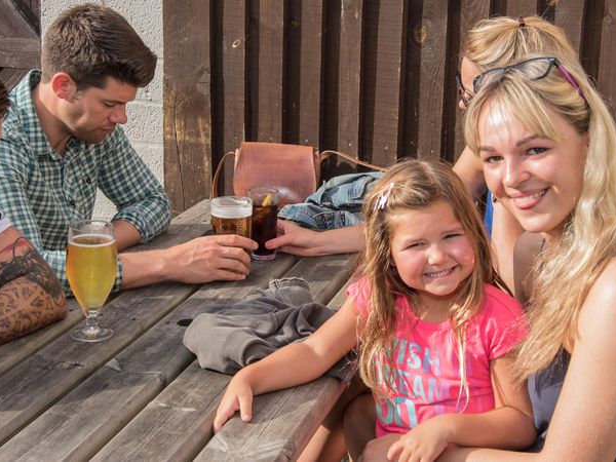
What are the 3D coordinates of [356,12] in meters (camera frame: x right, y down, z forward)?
(0.20, -0.90, 4.15)

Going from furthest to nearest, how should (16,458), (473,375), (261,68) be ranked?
1. (261,68)
2. (473,375)
3. (16,458)

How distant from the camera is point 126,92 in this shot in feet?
10.9

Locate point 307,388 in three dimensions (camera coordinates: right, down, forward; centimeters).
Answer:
(0, 35, 224)

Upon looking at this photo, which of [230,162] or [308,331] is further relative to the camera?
[230,162]

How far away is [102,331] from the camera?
2.48 m

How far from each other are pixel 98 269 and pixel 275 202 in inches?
36.2

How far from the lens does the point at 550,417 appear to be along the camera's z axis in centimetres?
217

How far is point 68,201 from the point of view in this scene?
3.46 m

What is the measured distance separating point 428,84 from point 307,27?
57 cm

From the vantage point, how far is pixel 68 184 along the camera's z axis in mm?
3441

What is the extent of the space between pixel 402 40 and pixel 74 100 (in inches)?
58.7

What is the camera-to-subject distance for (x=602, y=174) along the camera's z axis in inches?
82.5

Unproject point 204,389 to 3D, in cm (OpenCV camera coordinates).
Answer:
(-23, 35, 219)

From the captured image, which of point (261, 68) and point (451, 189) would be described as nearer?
point (451, 189)

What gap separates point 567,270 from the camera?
2049 mm

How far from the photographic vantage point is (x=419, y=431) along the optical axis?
213 cm

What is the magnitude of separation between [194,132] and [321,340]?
92.4 inches

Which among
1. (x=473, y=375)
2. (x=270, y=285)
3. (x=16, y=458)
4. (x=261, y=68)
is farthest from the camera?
(x=261, y=68)

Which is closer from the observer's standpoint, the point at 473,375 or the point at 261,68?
the point at 473,375

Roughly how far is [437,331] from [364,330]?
0.17 m

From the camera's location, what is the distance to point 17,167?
3.13m

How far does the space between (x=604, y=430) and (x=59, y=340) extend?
1281 mm
